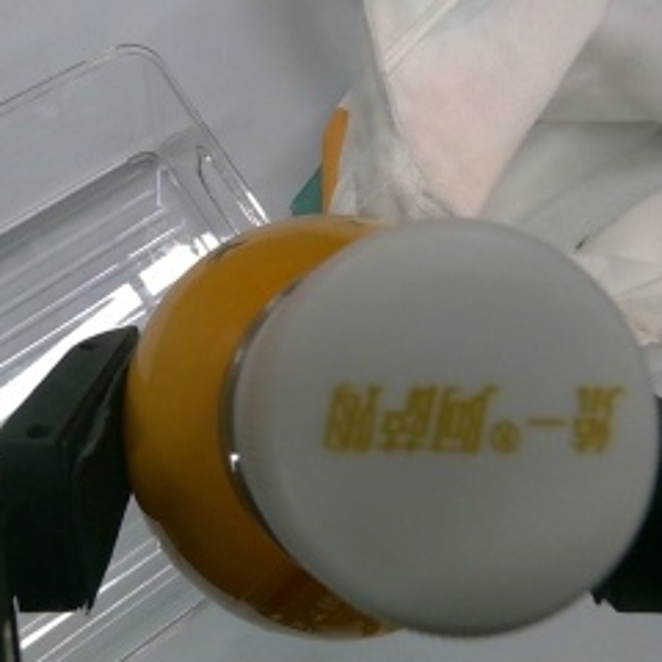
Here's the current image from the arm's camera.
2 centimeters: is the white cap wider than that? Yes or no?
yes
